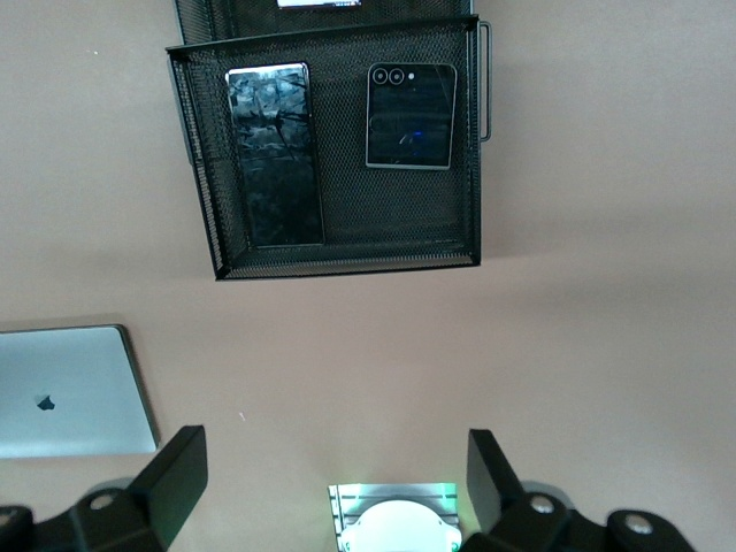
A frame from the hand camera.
**How far is the long phone at [274, 154] from where the picture was taken? Write numbers in words.**
forty centimetres

**How far is the small black phone at [411, 117] from where the picture was taken? Write numbers in words.**
thirty-seven centimetres

**Measure longest side of the long phone at [274, 154]. Write numbers in words.**
sixteen centimetres

